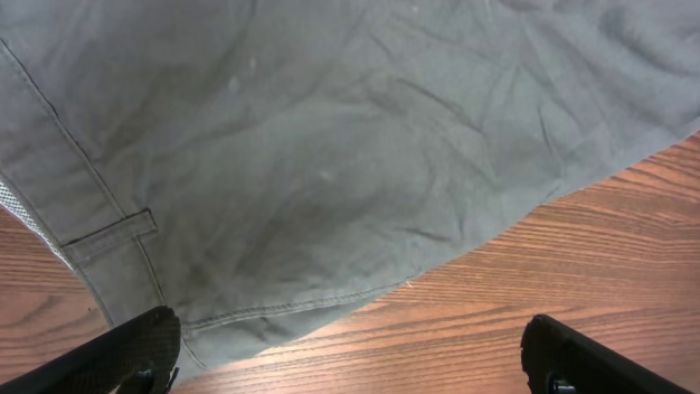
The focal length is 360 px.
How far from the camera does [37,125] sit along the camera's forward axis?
18.0 centimetres

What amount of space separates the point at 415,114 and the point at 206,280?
0.17m

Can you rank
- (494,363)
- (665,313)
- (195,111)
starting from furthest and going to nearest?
(665,313)
(494,363)
(195,111)

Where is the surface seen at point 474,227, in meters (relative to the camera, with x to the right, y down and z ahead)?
(0.090, 0.022, 0.261)

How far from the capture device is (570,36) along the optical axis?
0.22 metres

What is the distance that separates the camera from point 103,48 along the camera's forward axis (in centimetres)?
17.4

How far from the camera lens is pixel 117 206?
0.20 meters

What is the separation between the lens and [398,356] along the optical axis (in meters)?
0.29

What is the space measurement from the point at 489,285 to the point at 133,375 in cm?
26.3

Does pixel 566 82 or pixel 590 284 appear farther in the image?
pixel 590 284

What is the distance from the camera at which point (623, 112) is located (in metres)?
0.25

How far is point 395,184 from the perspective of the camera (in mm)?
234

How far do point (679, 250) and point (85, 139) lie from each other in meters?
0.46

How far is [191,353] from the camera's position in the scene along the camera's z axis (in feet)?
0.81

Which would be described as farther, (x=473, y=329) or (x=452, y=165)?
(x=473, y=329)

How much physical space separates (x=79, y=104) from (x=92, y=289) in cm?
10.9

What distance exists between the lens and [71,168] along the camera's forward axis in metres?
0.19

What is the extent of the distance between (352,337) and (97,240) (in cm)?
18.1

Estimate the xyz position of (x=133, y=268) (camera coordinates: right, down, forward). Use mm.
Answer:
(-129, 43, 217)

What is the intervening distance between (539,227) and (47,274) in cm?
32.6

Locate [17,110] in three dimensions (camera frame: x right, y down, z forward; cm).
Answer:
(-16.0, -4.2, 17.5)

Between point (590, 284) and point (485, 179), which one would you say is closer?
point (485, 179)

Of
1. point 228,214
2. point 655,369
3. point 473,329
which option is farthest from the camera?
point 655,369
